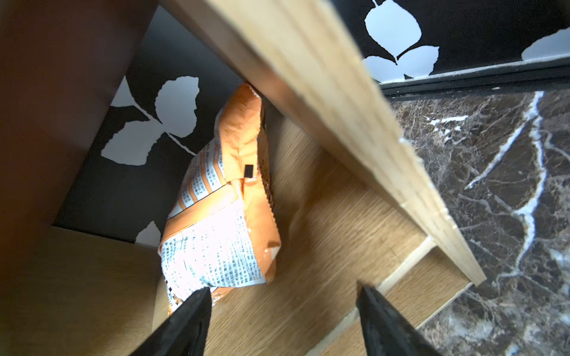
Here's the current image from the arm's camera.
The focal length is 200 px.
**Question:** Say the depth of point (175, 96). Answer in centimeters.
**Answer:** ~30.5 cm.

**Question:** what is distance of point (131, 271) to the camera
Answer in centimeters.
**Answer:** ~29.0 cm.

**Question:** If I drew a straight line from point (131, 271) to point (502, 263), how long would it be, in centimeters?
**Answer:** ~43.9 cm.

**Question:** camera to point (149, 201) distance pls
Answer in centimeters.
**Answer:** ~32.5 cm.

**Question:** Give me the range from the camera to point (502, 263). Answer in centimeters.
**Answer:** ~18.3 cm.

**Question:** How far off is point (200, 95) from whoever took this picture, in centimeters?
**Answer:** ~32.1 cm.

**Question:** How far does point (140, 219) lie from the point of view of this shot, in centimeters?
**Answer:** ~32.4 cm.

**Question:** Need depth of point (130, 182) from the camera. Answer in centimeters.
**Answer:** ~30.5 cm.

